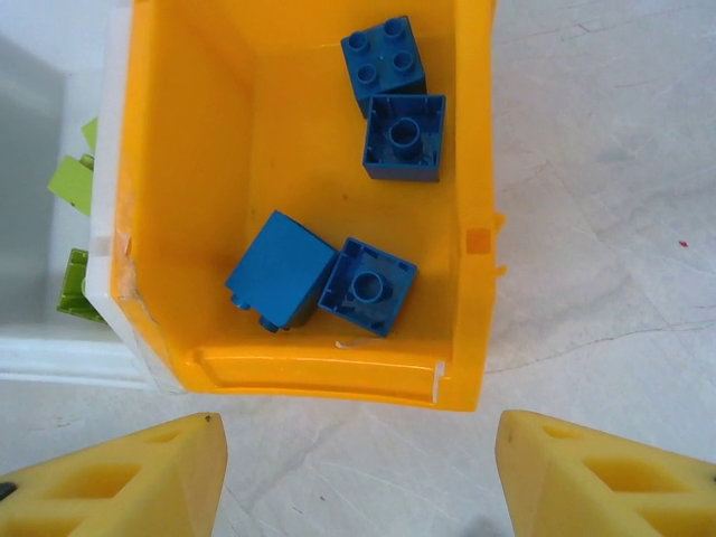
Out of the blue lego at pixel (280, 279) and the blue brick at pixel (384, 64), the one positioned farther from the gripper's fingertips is the blue brick.
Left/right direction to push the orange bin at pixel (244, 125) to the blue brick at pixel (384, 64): right.
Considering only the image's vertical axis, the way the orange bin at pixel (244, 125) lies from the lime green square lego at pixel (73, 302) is up.
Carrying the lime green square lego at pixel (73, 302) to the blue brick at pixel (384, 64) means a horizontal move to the right in the frame.
